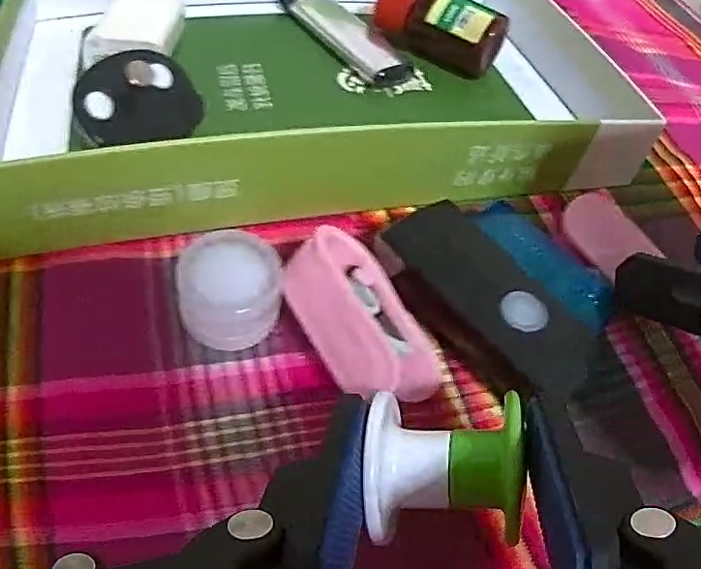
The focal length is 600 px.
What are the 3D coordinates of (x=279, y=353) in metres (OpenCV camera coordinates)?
(-0.019, 0.018, 0.154)

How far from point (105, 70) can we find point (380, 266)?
0.366 feet

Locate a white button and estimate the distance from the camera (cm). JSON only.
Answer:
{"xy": [526, 312], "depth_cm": 14.9}

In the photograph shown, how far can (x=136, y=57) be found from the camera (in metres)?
0.183

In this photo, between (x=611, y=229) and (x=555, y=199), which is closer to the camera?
(x=611, y=229)

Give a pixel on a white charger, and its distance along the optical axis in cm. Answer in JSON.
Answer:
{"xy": [140, 25], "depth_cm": 20.3}

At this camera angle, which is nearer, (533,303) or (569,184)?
(533,303)

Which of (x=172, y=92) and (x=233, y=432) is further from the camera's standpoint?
(x=172, y=92)

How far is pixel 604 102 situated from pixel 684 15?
0.270 meters

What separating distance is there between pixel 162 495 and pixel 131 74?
0.124 meters

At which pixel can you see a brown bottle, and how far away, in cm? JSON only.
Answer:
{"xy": [441, 25], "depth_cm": 23.1}

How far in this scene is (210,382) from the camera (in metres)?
0.146

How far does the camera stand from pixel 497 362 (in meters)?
0.143

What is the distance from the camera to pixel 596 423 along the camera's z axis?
0.154 metres

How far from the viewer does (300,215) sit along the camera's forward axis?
0.590 feet

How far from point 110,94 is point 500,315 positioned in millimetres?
137

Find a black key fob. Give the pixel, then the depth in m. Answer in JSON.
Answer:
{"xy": [136, 98], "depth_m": 0.179}

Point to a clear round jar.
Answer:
(232, 296)

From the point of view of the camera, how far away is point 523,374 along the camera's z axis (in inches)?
5.42

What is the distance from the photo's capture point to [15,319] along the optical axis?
14.6 centimetres

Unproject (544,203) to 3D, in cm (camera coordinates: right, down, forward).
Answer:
(7.0, -2.9, 20.7)

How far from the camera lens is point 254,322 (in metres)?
0.146

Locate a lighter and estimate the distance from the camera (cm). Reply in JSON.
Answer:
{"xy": [339, 35], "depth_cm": 23.7}
